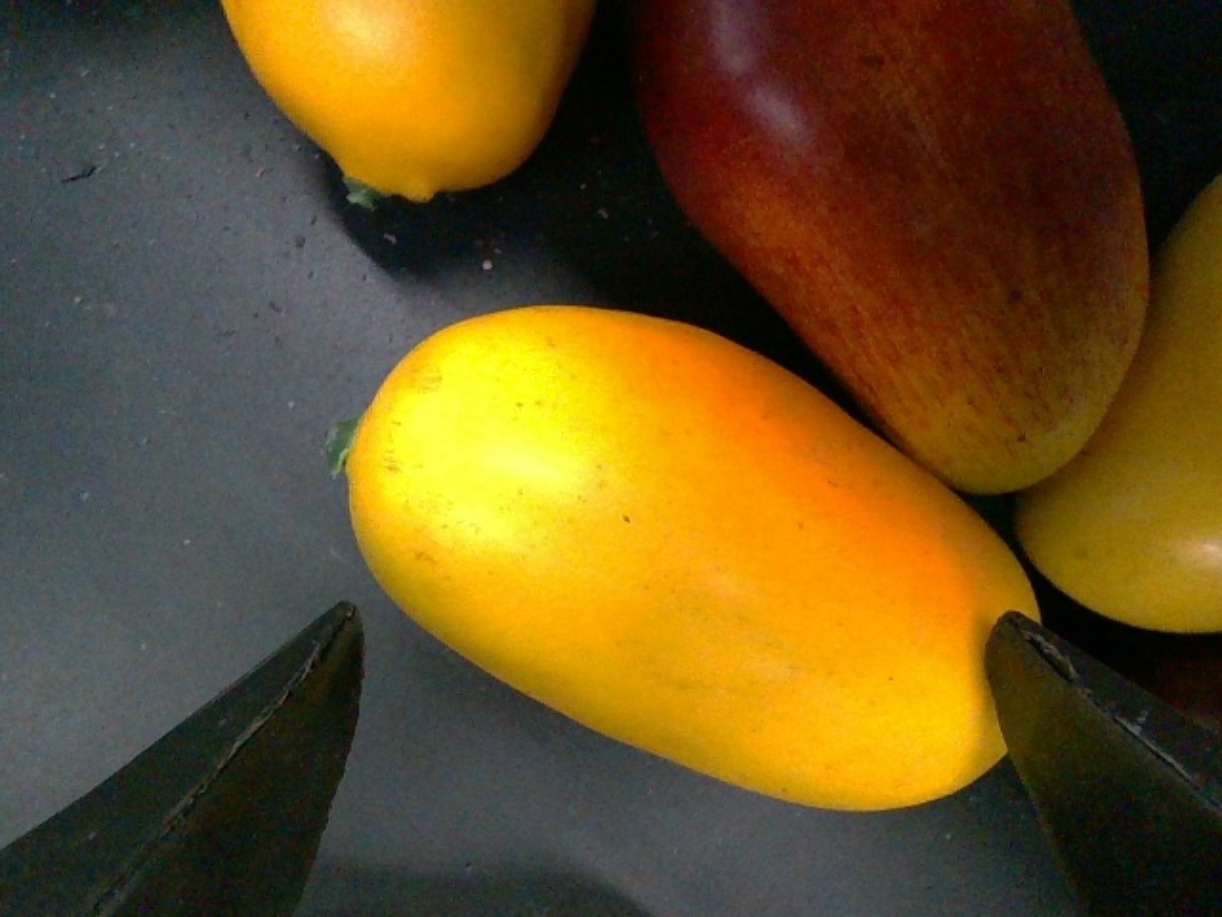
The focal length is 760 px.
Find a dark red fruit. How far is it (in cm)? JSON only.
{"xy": [919, 213], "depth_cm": 9.4}
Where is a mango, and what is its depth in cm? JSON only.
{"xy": [669, 553], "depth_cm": 9.1}
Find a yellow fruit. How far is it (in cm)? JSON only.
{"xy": [411, 77], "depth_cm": 9.4}
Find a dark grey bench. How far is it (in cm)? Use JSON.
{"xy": [153, 383], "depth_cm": 13.4}
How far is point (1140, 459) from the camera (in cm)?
11.1
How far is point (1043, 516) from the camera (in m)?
0.122
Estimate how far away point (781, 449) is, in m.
0.097
